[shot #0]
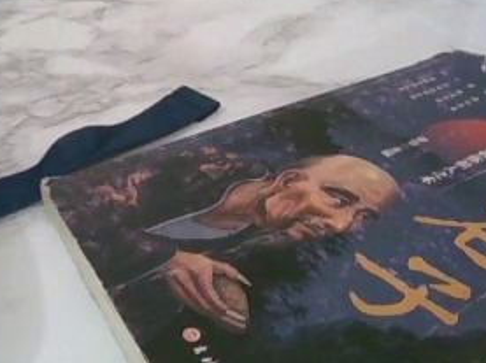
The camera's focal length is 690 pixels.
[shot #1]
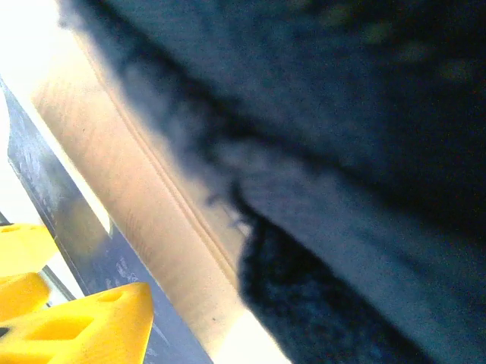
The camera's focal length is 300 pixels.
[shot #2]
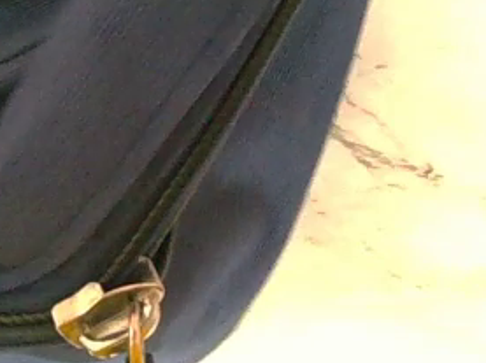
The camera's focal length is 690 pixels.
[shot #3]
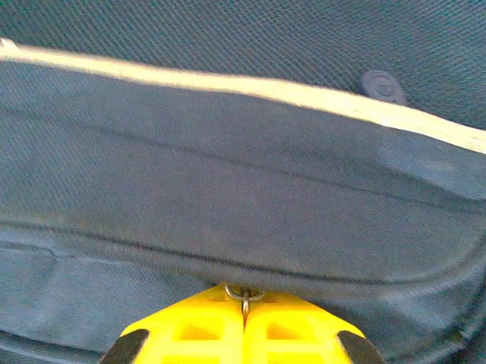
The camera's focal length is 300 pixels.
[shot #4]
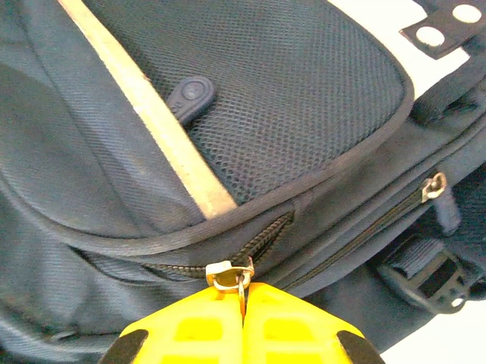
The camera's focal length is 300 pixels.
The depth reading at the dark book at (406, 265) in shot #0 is 229 mm.
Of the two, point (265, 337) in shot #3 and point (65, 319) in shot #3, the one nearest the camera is point (265, 337) in shot #3.
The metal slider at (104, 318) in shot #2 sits 93 mm from the camera.
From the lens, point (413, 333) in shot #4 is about 181 mm away.
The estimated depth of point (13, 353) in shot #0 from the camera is 214 mm.
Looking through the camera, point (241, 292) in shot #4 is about 81 mm away.
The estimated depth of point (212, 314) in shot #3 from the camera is 71 mm.
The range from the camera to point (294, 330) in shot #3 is 70 mm.
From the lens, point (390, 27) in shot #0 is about 397 mm away.
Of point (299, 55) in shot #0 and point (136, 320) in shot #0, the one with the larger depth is point (299, 55) in shot #0.
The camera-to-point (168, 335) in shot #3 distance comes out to 63 mm.
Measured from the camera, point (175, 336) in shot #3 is 67 mm away.
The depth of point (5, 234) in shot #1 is 190 mm.
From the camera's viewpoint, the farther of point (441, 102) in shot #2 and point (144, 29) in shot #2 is point (441, 102) in shot #2.
